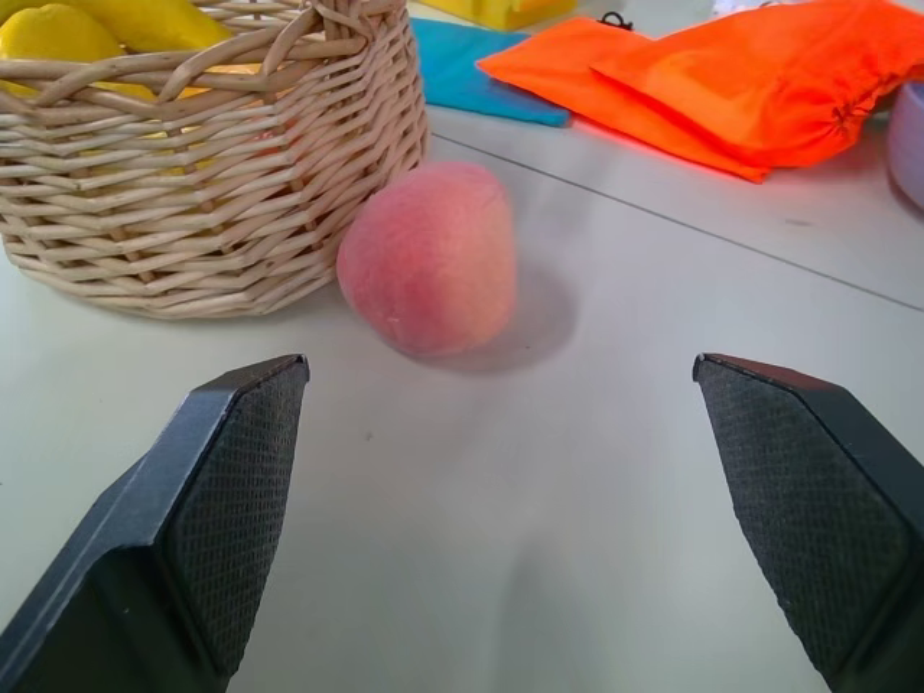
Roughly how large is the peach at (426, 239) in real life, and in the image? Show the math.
Actual size ≈ 6.9 cm
Edge pixels: (426, 163), (426, 357)
Size in the image = 357 - 163 = 194 px
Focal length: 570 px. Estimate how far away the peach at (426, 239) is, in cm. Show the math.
Distance = focal length · actual size / size in the image = 570 · 6.9 / 194 = 20.3 cm
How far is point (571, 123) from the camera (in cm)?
36.8
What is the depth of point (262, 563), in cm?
7.6
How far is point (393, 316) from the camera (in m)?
0.199
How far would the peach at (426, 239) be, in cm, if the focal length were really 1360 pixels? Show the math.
Distance = focal length · actual size / size in the image = 1360 · 6.9 / 194 = 48.4 cm
